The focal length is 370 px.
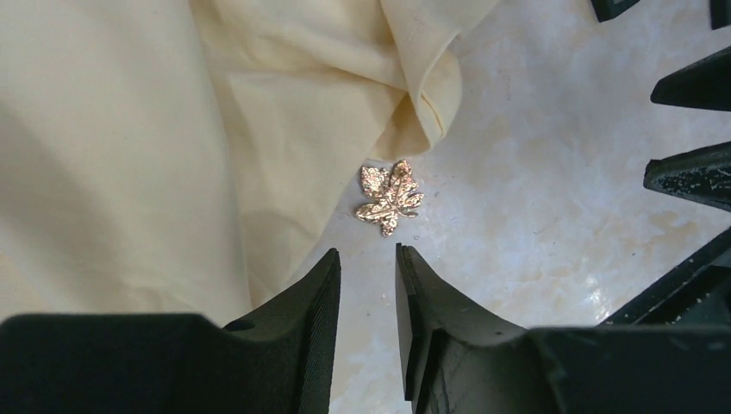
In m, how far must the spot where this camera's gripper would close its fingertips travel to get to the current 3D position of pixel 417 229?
0.077

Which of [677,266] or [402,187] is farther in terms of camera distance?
[677,266]

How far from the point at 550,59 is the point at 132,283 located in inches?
10.27

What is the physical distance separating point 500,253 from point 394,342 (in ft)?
0.290

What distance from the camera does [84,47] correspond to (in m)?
0.137

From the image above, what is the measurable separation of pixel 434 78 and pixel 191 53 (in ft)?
0.330

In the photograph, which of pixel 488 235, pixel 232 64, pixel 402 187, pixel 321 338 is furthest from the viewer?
pixel 488 235

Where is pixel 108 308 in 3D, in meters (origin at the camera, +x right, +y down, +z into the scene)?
(-0.107, 0.041, 0.150)

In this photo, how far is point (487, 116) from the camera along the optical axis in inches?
8.91

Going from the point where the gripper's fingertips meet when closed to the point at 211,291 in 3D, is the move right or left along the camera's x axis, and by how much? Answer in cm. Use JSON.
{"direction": "left", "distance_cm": 6.5}

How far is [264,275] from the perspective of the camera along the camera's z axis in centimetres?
18.1

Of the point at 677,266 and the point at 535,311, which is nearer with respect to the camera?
the point at 535,311

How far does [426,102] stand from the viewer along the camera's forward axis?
0.166 metres

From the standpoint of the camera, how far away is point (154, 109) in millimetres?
141

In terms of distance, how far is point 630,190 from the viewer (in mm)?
269

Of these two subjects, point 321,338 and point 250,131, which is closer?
point 321,338

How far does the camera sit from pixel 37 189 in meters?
0.140

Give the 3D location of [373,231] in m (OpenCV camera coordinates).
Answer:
(0.001, 0.014, 0.213)

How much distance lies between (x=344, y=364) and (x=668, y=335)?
0.205 metres

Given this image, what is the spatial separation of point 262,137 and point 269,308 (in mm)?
107

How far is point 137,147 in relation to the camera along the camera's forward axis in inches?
5.78

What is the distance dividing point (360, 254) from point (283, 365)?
0.516 ft

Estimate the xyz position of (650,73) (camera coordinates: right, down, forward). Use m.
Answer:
(0.198, -0.095, 0.262)

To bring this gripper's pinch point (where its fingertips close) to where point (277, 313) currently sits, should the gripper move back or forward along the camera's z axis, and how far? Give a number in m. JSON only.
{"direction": "back", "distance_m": 0.067}

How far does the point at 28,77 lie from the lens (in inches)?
5.55

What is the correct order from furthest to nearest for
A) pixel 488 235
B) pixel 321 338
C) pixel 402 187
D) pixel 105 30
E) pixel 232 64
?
pixel 488 235 → pixel 402 187 → pixel 232 64 → pixel 105 30 → pixel 321 338

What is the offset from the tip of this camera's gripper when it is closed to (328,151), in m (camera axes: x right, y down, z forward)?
(-0.021, -0.047, 0.036)
